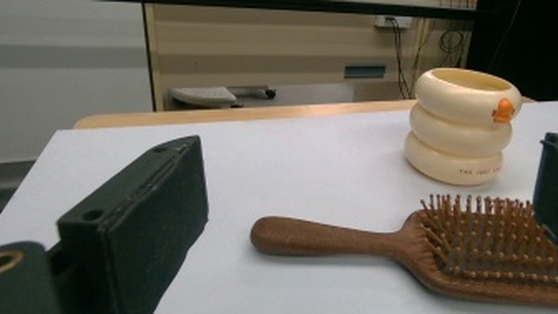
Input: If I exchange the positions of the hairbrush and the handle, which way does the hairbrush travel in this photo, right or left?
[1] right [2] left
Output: 2
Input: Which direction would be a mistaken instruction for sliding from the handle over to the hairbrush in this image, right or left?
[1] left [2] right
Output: 1
